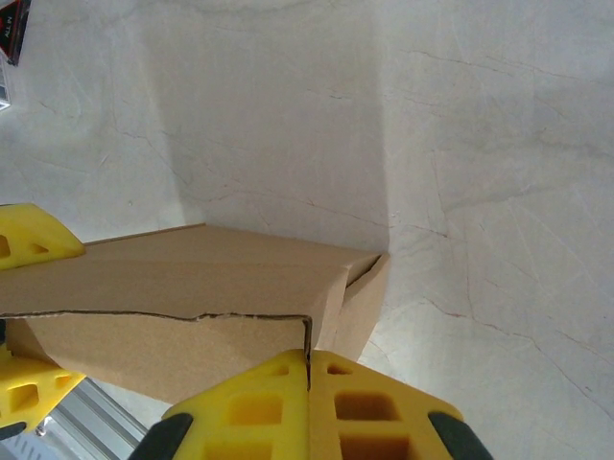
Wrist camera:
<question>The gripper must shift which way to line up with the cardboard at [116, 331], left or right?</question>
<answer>For the cardboard at [116, 331], it's left.</answer>
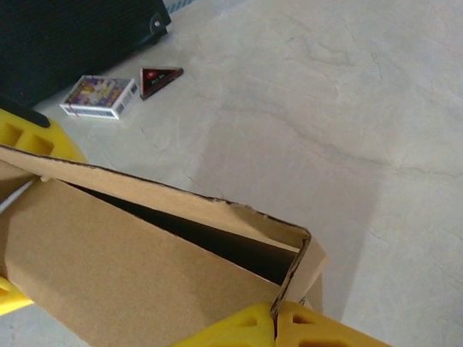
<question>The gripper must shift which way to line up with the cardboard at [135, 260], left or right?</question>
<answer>For the cardboard at [135, 260], it's left.</answer>
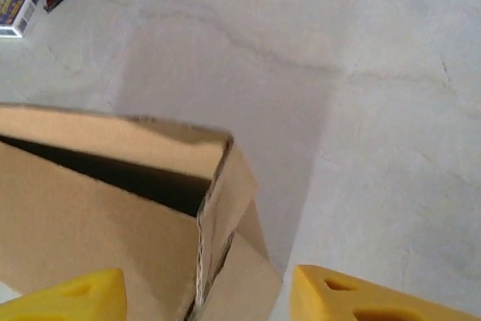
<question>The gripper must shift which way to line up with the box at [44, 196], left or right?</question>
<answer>For the box at [44, 196], it's left.</answer>
